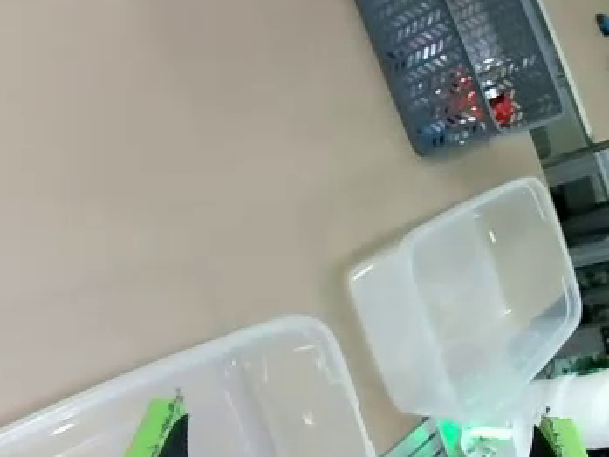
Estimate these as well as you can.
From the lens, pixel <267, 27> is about 0.705 metres away.
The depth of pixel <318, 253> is 0.675 metres.
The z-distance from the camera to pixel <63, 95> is 0.513 metres.
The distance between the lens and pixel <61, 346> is 0.460 metres.
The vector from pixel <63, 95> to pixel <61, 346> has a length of 0.214 metres.
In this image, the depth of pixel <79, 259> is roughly 0.489 metres.
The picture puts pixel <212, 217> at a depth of 0.592 metres.
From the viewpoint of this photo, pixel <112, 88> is 0.548 metres away.
